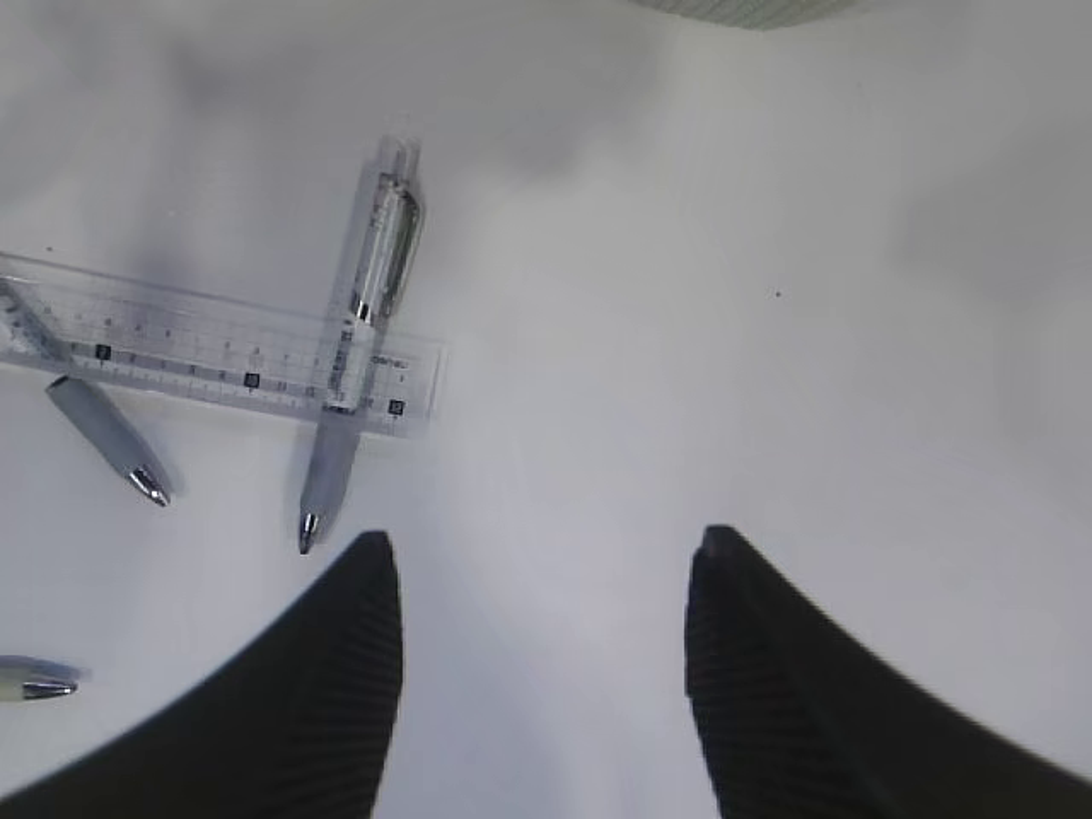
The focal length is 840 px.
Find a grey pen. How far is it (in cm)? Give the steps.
Position in the image: (388, 248)
Opposite edges: (299, 545), (411, 148)
Span in the image = sqrt((411 - 299)^2 + (545 - 148)^2) = 412 px
Physical span: about 14.8 cm
Distance = focal length * physical span / span in the image = 840 * 14.8 / 412 = 30.2 cm
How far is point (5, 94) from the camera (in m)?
0.289
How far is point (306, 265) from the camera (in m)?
0.301
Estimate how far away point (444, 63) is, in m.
0.297
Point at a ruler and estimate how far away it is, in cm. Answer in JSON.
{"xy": [176, 342], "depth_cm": 28.8}
